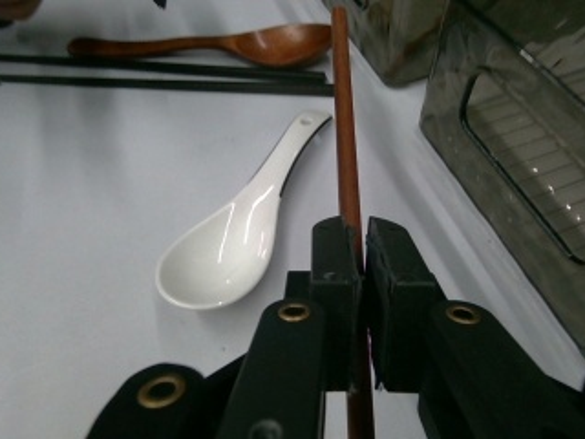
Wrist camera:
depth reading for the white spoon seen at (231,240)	7.1 inches
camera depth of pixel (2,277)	7.7 inches
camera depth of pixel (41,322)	7.1 inches
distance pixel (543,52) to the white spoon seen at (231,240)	7.7 inches
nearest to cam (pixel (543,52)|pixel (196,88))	Pixel (543,52)
